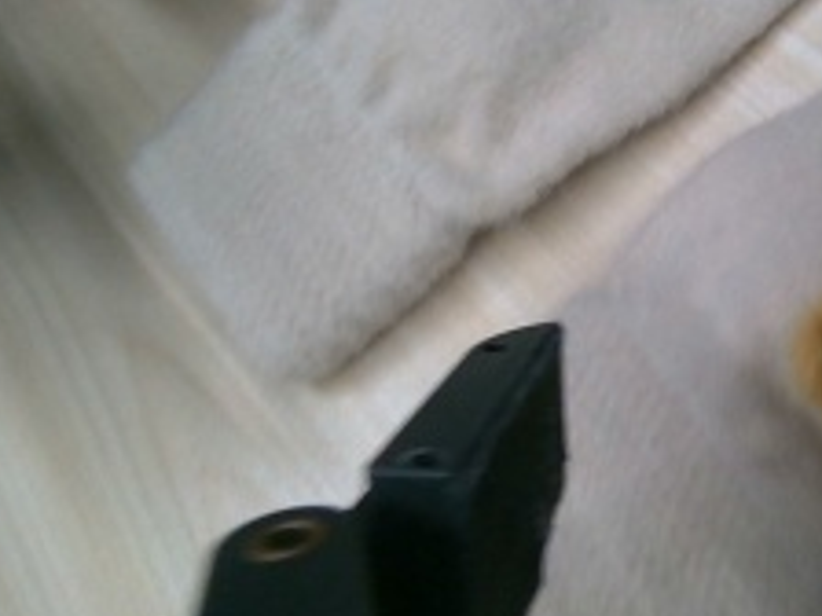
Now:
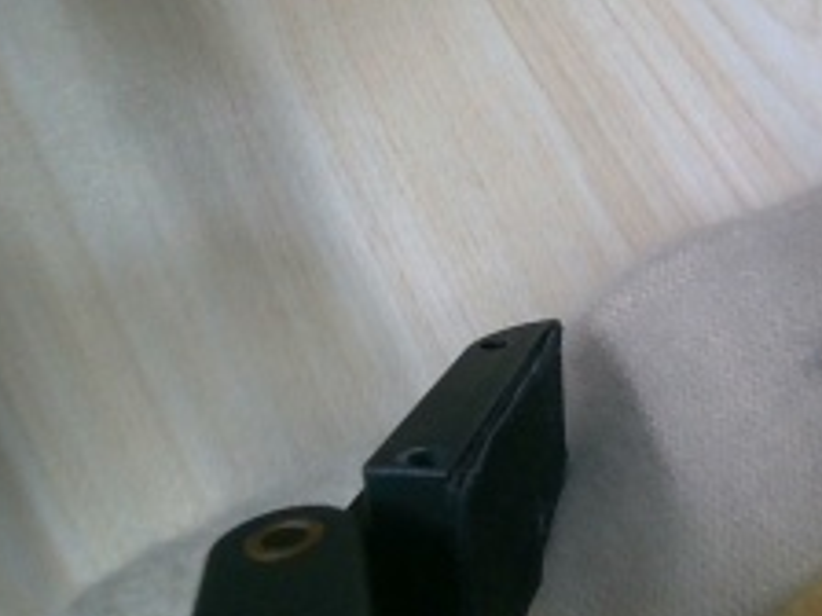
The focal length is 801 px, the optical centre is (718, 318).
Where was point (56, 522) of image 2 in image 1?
[184, 290]
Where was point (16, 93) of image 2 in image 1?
[130, 67]
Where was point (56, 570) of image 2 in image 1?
[187, 316]
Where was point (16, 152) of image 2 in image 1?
[134, 97]
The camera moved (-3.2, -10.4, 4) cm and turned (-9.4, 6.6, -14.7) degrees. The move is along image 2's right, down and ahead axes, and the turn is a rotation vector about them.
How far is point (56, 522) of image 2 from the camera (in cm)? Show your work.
Match in image 1: (184, 290)
Lens distortion: small
Without the rotation = (184, 290) rotated by (9.4, -6.6, 14.7) degrees = (63, -18)
Parallax in y = -18 − 522 = -540 px
Pixels from centre = -18 − 318 = -336 px
Depth = (focal length × move down − pixels from centre × move ahead) / parallax = (801 × (-10.4) − (-336) × 4) / (-540) = (-8330.4 − (-1344)) / (-540) = -6986.4 / (-540) = 12.9 cm
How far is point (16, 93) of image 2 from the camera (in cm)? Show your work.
Match in image 1: (130, 67)
Lens distortion: small
Without the rotation = (130, 67) rotated by (9.4, -6.6, 14.7) degrees = (32, -308)
Parallax in y = -308 − 93 = -401 px
Pixels from centre = -308 − 318 = -626 px
Depth = (focal length × move down − pixels from centre × move ahead) / parallax = (801 × (-10.4) − (-626) × 4) / (-401) = (-8330.4 − (-2504)) / (-401) = -5826.4 / (-401) = 14.5 cm
